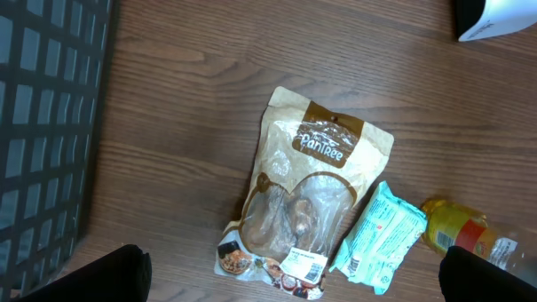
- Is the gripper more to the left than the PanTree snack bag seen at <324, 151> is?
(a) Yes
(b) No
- a
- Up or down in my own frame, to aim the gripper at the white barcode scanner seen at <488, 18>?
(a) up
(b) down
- a
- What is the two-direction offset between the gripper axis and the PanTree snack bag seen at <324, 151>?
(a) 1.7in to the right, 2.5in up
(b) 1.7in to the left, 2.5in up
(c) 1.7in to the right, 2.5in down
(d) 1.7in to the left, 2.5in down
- c
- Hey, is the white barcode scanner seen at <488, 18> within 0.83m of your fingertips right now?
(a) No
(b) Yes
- b
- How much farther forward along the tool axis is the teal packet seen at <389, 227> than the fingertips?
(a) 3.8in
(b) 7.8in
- b
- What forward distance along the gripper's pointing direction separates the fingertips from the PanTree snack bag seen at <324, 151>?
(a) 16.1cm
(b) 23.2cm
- b
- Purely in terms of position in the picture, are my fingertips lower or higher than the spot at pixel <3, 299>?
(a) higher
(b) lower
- a
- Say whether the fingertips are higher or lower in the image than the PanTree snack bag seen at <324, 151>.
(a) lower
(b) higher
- a
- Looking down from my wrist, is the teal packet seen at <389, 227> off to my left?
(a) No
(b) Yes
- a
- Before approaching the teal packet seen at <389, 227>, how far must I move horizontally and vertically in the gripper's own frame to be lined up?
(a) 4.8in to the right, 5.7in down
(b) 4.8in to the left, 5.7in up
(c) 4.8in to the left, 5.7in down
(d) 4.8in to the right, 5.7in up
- a
